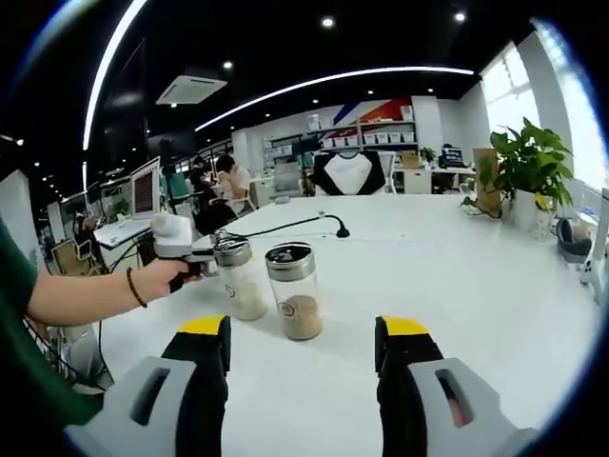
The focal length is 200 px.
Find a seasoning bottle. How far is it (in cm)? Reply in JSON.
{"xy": [290, 261], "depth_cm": 19.8}
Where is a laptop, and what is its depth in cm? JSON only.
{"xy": [145, 180], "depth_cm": 64.5}
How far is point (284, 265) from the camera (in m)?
0.20
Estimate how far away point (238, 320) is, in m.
0.28
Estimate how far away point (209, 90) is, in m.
2.47
